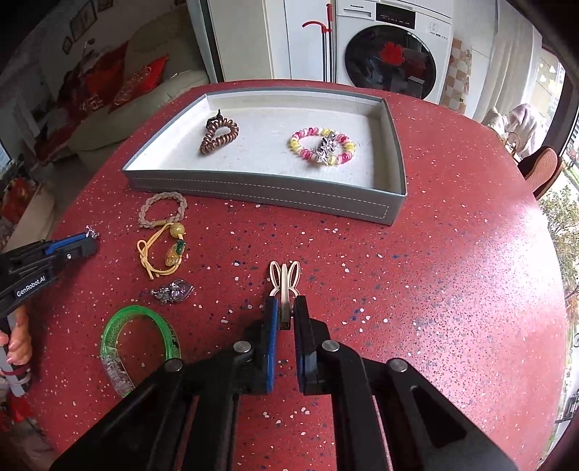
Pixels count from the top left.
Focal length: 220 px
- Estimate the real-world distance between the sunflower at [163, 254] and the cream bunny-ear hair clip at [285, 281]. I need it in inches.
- 4.5 in.
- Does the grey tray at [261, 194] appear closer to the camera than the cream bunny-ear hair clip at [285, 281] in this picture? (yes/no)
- No.
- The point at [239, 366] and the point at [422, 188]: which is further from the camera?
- The point at [422, 188].
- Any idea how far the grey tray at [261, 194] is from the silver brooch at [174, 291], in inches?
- 4.2 in.
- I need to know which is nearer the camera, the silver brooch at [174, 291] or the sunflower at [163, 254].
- The silver brooch.
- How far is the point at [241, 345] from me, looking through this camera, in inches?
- 3.0 in.
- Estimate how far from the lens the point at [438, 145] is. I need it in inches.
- 9.4 in.
